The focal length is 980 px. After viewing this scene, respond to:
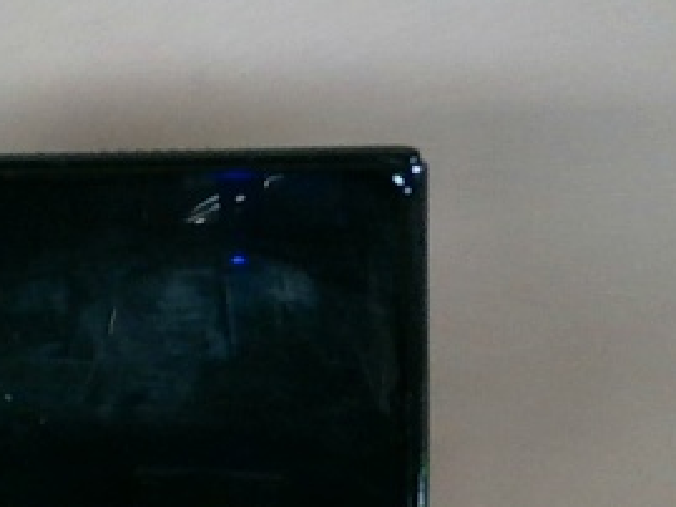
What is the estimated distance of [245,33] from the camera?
20.8 centimetres

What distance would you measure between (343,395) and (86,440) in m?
0.036

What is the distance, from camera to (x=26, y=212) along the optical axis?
128 mm

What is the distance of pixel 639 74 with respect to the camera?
21.9cm

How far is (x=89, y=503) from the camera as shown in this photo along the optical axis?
13.4 centimetres

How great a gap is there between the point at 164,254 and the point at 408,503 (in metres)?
0.049

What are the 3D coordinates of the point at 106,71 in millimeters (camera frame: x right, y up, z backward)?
(-50, 40, -207)

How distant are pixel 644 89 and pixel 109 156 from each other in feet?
0.443

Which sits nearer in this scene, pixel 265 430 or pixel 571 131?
pixel 265 430

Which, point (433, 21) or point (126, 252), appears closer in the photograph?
point (126, 252)

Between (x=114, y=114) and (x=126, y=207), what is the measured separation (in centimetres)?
8.7

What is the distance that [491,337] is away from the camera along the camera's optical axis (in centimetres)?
23.3

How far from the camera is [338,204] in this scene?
13.1 centimetres

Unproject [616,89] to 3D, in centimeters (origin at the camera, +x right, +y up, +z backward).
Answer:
(6.0, 3.6, -21.9)

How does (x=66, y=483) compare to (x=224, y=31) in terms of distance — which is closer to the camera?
(x=66, y=483)

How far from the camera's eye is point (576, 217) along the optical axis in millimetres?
227

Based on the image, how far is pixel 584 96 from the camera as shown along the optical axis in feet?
0.719

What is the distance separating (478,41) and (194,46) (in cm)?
6.1

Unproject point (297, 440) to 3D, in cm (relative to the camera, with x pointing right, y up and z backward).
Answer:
(-0.6, -2.6, -13.5)

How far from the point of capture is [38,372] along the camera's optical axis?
0.430 feet

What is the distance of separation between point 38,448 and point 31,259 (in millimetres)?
27
